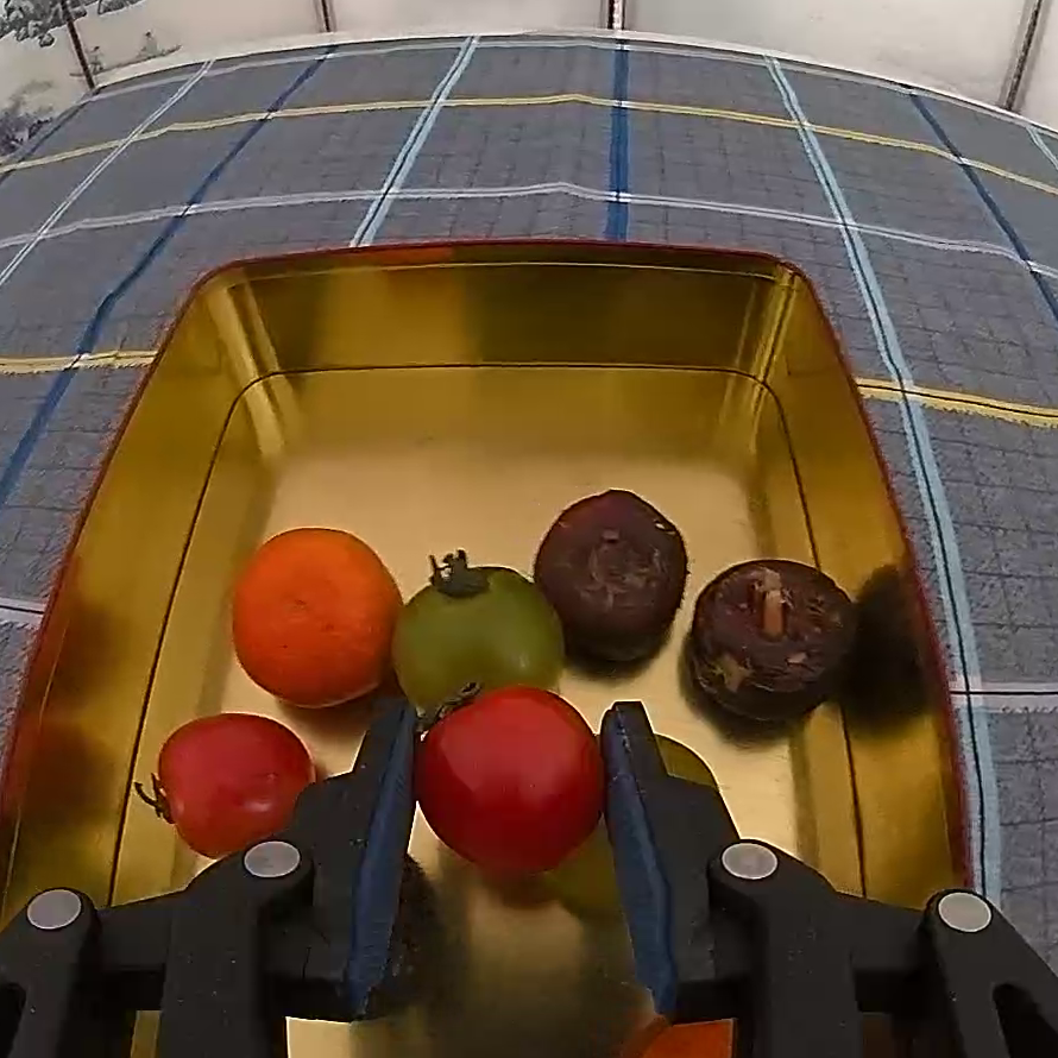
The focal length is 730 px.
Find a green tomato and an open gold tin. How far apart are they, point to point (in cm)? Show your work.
Green tomato: pixel (479, 636), depth: about 14.5 cm
Open gold tin: pixel (831, 470), depth: about 17.0 cm
Gap across the image: about 9.4 cm
Depth gap = 17.0 - 14.5 = 2.5 cm
Distance = sqrt(gap across the image^2 + depth gap^2) = sqrt(9.4^2 + 2.5^2) = 9.7 cm
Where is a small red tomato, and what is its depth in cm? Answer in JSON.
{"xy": [233, 782], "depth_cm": 13.4}
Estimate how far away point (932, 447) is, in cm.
21.0
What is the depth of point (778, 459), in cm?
20.4
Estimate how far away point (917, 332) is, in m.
0.242
